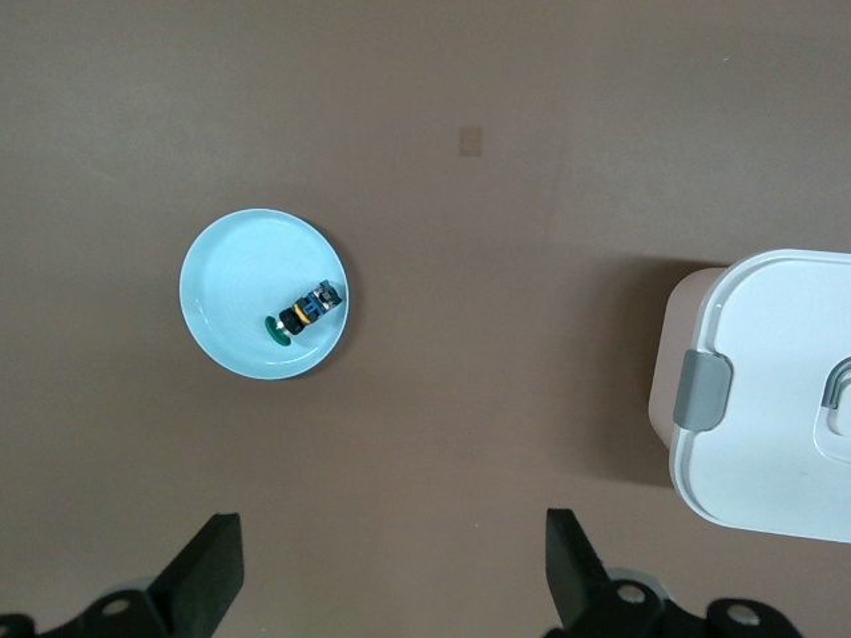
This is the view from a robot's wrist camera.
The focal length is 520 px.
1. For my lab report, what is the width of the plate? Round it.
Approximately 0.19 m
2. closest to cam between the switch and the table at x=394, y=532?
The switch
